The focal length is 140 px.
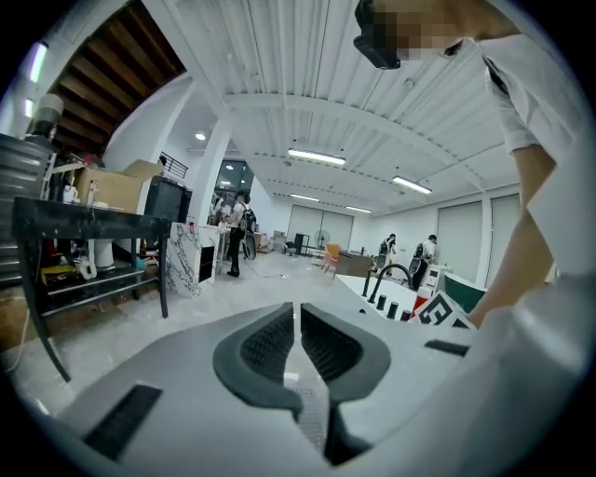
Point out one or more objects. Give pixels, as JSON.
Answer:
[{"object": "bath mat", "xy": [316, 411]}]

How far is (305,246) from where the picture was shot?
20.438 feet

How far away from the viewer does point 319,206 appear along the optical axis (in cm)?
589.0

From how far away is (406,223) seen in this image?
15.652 ft

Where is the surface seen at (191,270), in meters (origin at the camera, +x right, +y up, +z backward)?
(-1.216, -0.380, -1.336)

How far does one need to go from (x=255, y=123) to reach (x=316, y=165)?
6.460 feet

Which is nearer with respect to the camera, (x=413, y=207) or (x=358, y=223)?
(x=413, y=207)

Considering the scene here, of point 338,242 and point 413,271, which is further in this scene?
point 338,242

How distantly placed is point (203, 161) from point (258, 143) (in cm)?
168.3

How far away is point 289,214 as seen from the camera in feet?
21.045

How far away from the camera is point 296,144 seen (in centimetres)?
292.9

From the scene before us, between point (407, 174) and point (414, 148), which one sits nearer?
point (414, 148)

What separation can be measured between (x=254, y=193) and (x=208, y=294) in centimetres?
568.9

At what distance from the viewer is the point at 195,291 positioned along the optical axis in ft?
4.514

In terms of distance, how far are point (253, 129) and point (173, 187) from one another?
6.805ft

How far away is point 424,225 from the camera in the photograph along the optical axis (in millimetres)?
4070

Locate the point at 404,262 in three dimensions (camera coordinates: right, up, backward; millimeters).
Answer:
(4051, -963, -4572)

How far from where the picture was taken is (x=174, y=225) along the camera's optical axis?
1.317 metres
